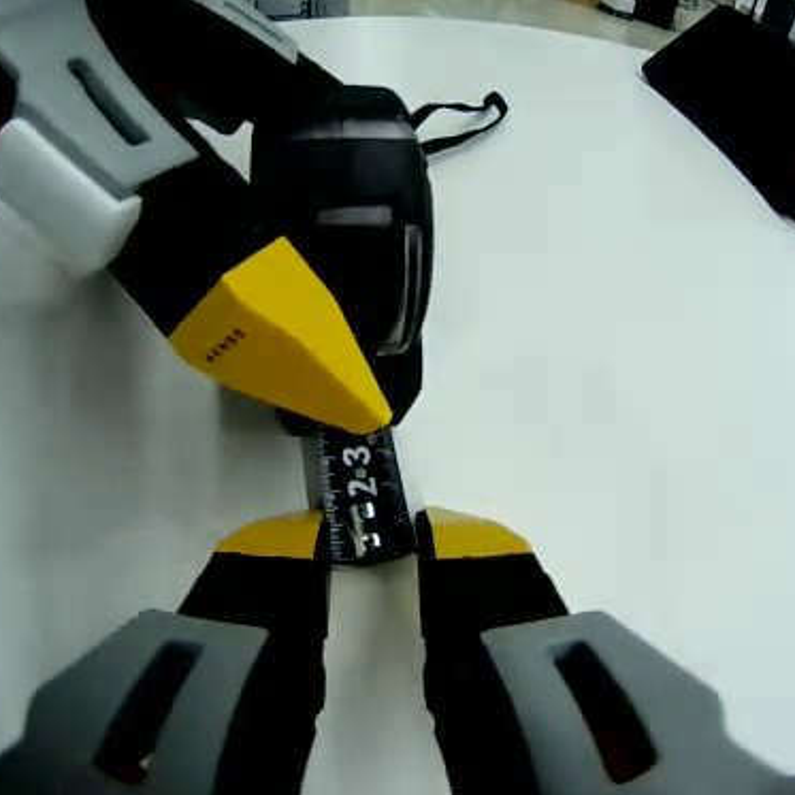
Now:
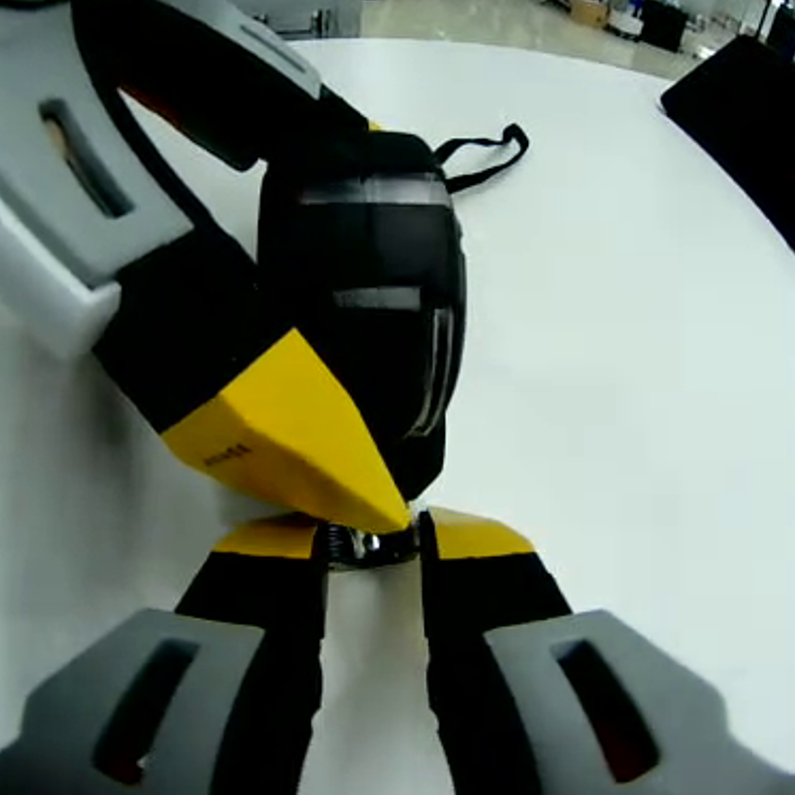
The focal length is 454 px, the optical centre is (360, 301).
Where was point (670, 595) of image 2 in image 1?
[655, 534]
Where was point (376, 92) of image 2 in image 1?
[360, 66]
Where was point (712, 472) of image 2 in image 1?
[693, 415]
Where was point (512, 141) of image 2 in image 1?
[492, 108]
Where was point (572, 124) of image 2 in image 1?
[553, 93]
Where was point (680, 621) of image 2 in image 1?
[667, 561]
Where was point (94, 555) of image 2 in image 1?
[96, 497]
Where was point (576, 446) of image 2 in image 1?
[554, 385]
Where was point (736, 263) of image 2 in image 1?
[716, 222]
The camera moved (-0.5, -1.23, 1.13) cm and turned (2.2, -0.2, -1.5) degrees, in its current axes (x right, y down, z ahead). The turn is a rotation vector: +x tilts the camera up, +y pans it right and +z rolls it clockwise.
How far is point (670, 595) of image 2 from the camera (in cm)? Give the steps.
In image 1: (655, 534)
Lens distortion: too large to triangulate
Depth ≈ 10.2 cm
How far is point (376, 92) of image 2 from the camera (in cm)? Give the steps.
In image 1: (360, 66)
Lens distortion: too large to triangulate
Depth ≈ 30.6 cm
